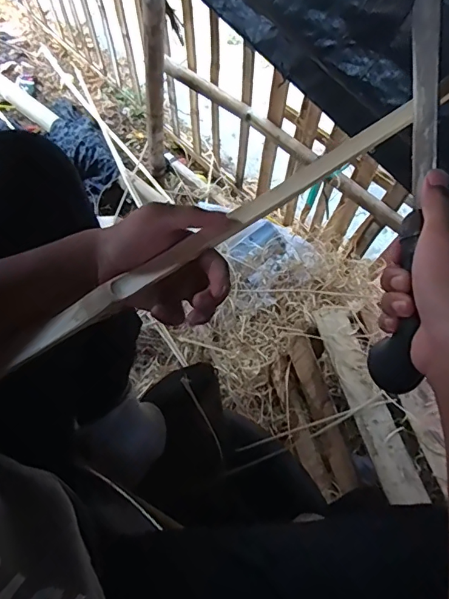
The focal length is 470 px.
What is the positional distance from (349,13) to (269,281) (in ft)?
2.405

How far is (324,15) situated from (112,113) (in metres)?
1.072

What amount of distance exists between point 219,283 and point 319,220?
0.936 m

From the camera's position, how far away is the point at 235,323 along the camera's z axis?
1233 millimetres

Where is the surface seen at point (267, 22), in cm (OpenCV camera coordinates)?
(8.0, -51.6, 80.1)

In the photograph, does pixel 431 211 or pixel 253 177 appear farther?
pixel 253 177

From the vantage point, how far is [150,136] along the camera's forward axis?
1.303 meters

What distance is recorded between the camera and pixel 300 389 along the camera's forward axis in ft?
3.434

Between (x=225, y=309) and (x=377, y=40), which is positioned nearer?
(x=377, y=40)

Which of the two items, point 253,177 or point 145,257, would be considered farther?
point 253,177

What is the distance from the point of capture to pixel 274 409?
114.1 cm

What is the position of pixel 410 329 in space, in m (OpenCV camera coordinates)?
(0.130, 0.019, 0.336)

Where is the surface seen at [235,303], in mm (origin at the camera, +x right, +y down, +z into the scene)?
(29, 4, 1254)

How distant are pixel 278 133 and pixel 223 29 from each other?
1519 mm

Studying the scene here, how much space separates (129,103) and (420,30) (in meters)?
1.353

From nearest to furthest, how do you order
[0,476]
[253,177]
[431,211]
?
[431,211], [0,476], [253,177]

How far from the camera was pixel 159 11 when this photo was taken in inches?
37.16

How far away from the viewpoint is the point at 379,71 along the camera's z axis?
64.7cm

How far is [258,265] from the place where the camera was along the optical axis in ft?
4.195

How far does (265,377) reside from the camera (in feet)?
3.728

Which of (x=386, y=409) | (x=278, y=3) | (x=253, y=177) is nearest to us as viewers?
(x=278, y=3)

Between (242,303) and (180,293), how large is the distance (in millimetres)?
823

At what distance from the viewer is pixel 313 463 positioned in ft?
3.325
